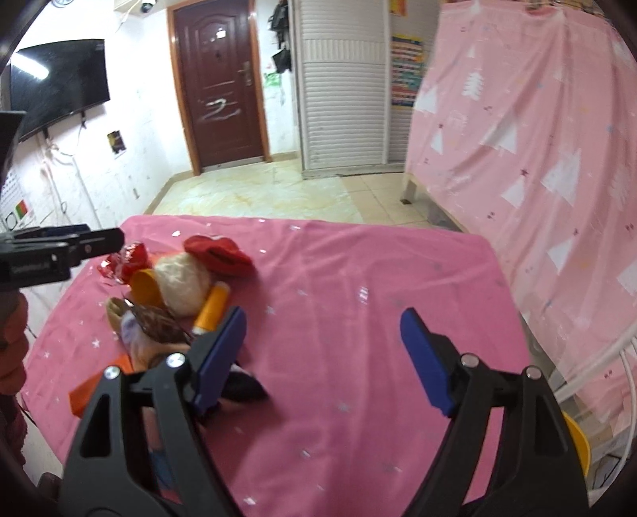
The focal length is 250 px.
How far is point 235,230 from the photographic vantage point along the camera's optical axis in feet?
0.967

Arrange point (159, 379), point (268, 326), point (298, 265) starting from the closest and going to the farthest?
1. point (159, 379)
2. point (268, 326)
3. point (298, 265)

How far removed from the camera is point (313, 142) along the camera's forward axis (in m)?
1.880

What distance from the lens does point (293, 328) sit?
191mm

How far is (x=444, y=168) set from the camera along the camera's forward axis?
118.5 cm

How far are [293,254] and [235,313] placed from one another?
157 mm

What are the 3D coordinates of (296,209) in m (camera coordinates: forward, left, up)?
(1.715, 0.191, 0.292)

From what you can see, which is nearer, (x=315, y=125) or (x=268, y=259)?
(x=268, y=259)

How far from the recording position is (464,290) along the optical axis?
20.8 cm

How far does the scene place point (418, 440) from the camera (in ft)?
0.381

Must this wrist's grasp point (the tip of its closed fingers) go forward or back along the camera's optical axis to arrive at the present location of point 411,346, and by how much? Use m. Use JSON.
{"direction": "back", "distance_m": 0.035}

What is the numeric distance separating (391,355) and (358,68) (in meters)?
2.019

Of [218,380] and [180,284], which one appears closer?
[218,380]

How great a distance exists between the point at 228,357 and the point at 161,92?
9.228 ft

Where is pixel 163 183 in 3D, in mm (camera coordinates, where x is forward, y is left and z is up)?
(2132, 1690, 716)

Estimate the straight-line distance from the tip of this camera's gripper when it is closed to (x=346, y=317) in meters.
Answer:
0.073

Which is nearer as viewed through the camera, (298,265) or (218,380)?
(218,380)

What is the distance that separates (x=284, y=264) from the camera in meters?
0.247

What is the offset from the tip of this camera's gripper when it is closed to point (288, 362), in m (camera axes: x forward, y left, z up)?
(0.038, 0.026, -0.046)

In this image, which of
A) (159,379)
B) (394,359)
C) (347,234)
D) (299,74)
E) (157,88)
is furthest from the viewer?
(157,88)

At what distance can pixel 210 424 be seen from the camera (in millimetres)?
126

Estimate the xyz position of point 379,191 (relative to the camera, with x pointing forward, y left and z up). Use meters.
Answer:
(1.875, -0.445, 0.473)

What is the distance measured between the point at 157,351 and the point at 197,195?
2.205 m

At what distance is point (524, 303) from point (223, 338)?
3.442 feet

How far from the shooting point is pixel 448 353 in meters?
0.076

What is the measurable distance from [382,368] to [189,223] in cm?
30.4

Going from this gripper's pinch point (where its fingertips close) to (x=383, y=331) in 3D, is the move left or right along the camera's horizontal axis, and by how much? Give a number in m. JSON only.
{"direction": "right", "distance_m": 0.047}
